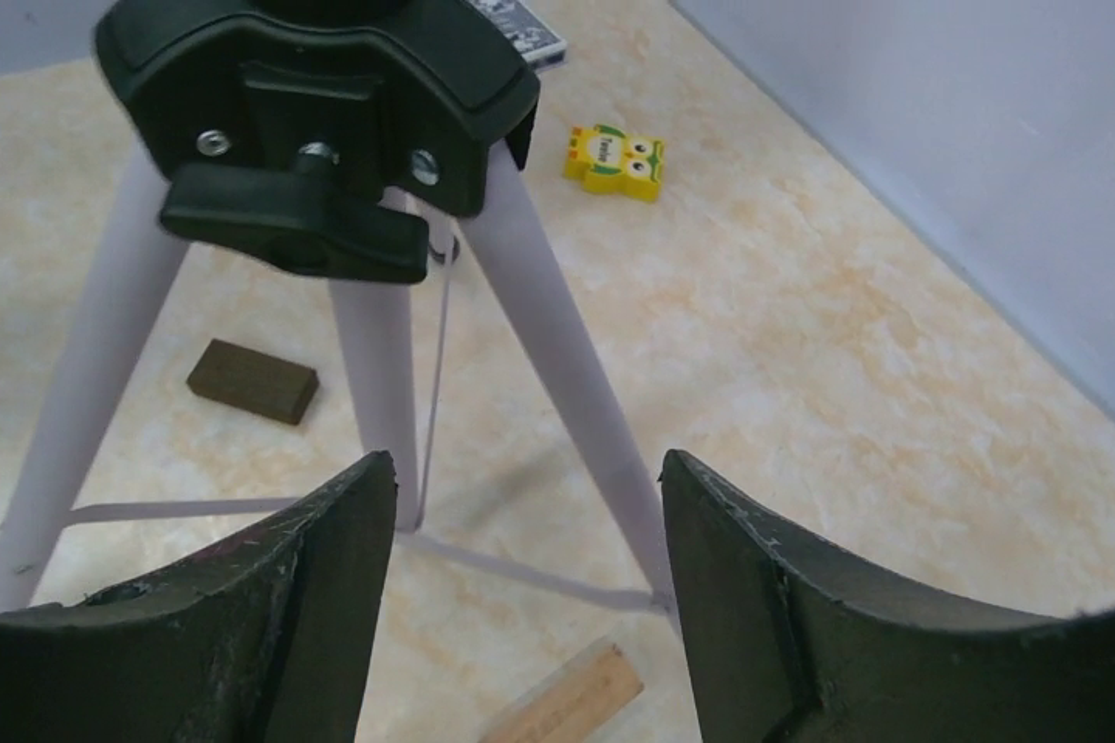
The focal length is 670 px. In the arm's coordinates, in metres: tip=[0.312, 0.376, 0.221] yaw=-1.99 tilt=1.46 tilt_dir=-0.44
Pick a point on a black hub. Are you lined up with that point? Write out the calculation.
Black hub: at (316, 95)
Spot straight below the gripper: (469, 654)
Error right in the image ≈ -0.039 m
Error up in the image ≈ 0.014 m
Image right, in the arm's axes = (cos(yaw), sin(yaw)) = (cos(-1.99), sin(-1.99)) = (-0.407, -0.913)
Image up, in the arm's axes = (-sin(yaw), cos(yaw)) = (0.913, -0.407)
Move = error right × image right + error up × image up = -0.039 × (-0.407, -0.913) + 0.014 × (0.913, -0.407) = (0.029, 0.030) m
New position = tip + move = (0.312, 0.376) + (0.029, 0.030) = (0.341, 0.406) m
Length of the move = √(0.029² + 0.030²) = 0.042 m
Lined up (within 0.02 m)? 0.042 ≥ 0.02, so no
